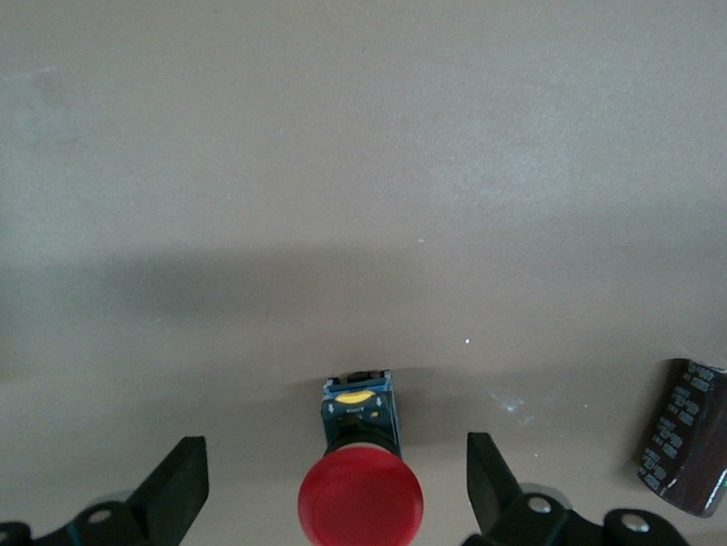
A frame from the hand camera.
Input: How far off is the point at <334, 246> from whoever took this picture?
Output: 19.6 cm
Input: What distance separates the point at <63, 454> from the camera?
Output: 21.1 cm
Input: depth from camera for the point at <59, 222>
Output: 19.4 cm
